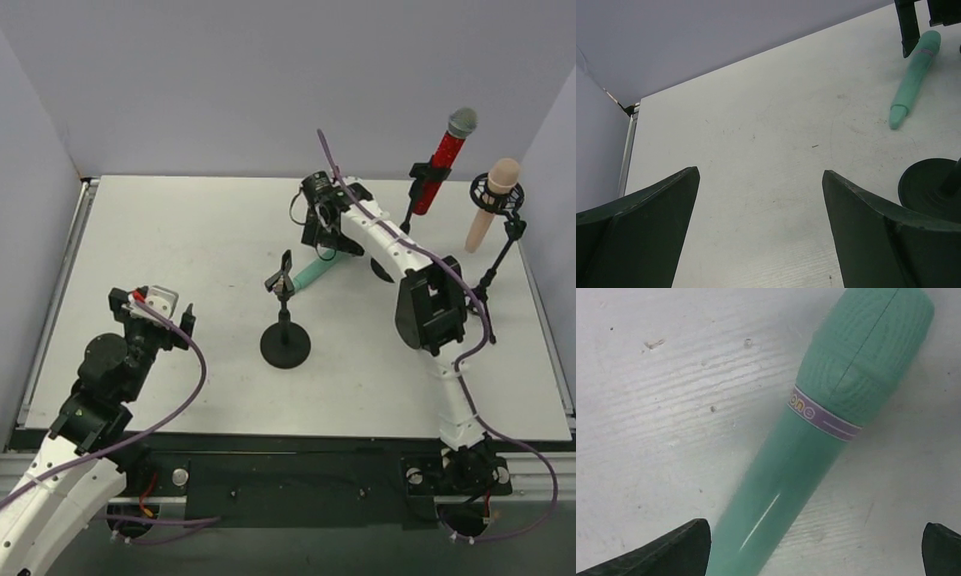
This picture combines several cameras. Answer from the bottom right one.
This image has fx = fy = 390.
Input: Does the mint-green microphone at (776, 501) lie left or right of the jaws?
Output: left
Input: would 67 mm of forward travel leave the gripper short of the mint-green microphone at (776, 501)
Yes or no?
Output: No
